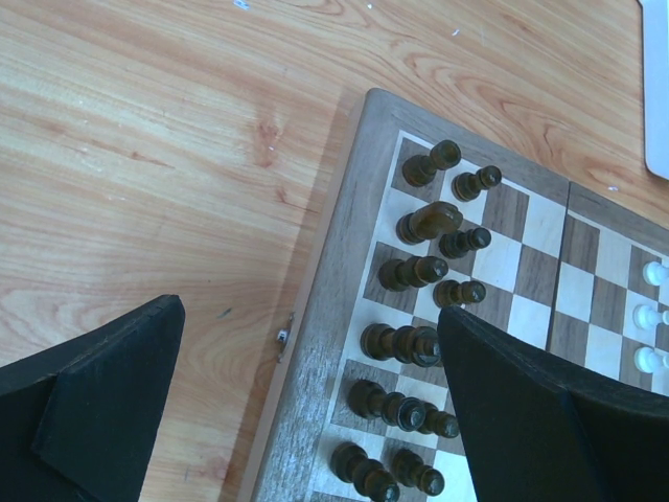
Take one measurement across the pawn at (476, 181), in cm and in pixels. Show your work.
Physical span ~ 2.6 cm
Endpoints: (454, 193), (499, 170)
Apparent span = sqrt((499 - 454)**2 + (193 - 170)**2) = 51 px
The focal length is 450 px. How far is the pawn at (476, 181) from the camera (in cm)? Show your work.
Depth = focal length * physical span / apparent span = 450 * 2.6 / 51 = 22.9 cm
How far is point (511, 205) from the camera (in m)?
0.26
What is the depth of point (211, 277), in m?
0.23
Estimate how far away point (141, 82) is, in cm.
22.6
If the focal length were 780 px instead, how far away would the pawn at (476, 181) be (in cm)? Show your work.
Depth = focal length * physical span / apparent span = 780 * 2.6 / 51 = 39.8 cm
